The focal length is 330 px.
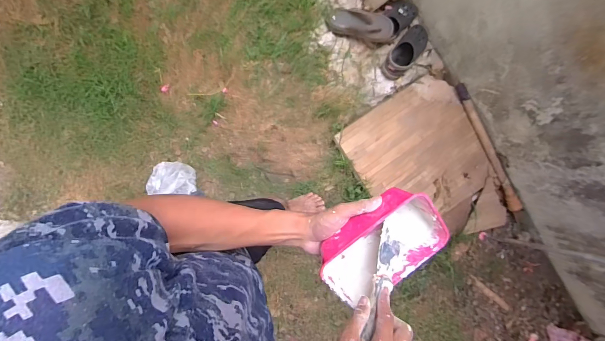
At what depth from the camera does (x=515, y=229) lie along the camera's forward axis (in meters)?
1.453

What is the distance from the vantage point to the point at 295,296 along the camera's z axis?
134.6cm

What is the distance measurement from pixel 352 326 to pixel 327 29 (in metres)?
1.247

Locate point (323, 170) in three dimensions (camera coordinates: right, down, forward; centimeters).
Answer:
(8.5, -0.1, 135.1)

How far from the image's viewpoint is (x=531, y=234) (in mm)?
1433

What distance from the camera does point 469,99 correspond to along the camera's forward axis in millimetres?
1384

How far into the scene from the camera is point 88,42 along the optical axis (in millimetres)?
1260

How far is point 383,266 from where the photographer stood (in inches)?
18.10

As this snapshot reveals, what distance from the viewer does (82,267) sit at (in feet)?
0.528

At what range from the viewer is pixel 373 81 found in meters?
1.390

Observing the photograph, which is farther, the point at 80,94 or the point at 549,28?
the point at 80,94

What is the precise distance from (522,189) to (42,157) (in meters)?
1.911

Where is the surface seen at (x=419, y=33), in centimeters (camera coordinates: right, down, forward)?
(49.1, -57.5, 137.8)

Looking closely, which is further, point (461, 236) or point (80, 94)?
point (461, 236)

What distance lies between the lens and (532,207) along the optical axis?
137.3cm

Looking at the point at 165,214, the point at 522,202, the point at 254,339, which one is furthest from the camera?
the point at 522,202

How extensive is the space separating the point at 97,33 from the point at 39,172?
0.569 meters

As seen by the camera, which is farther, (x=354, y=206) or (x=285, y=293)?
(x=285, y=293)

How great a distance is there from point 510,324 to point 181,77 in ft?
5.619

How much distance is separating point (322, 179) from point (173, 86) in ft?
2.277

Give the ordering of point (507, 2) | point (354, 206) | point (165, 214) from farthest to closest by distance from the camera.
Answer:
point (507, 2) → point (354, 206) → point (165, 214)

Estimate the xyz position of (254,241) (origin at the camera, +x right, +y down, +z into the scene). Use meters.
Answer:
(-0.064, 0.095, 0.444)

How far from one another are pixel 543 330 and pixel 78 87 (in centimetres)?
212.9
